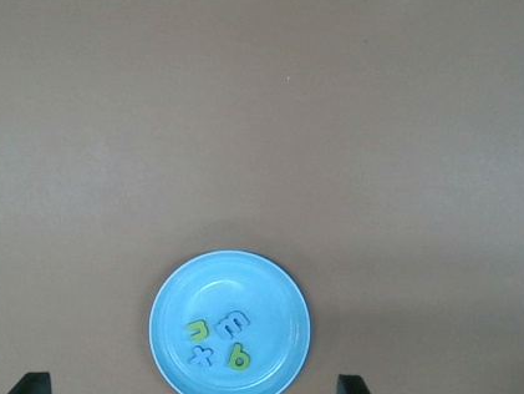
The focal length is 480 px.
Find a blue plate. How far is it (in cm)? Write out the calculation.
Pixel: (229, 314)
Opposite edges: (149, 330), (309, 330)
Size in the image = 309 - 149 = 160 px
True size ≈ 19.8 cm
Depth = focal length × true size / size in the image = 480 × 19.8 / 160 = 59.4 cm
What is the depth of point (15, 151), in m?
0.62
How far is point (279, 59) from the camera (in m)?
0.62
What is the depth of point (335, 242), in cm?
62.1
